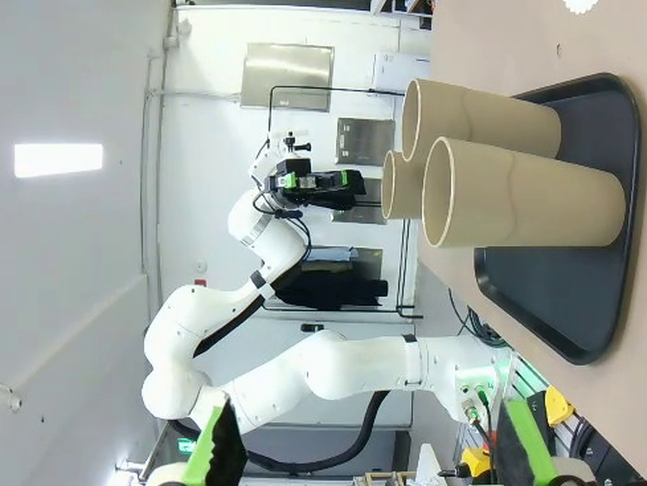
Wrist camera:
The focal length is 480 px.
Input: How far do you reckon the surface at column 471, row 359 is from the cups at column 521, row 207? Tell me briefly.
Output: Roughly 626 millimetres.
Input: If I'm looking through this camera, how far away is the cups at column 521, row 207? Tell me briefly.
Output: 328 millimetres or so.
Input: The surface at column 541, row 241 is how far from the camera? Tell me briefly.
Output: The depth is 350 millimetres.
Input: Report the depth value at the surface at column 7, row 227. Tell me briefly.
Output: That's 2132 millimetres.
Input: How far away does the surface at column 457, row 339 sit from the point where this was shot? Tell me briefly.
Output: Approximately 919 millimetres.
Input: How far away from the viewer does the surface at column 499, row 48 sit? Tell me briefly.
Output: That's 615 millimetres.
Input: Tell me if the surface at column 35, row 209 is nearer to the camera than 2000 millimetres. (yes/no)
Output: No
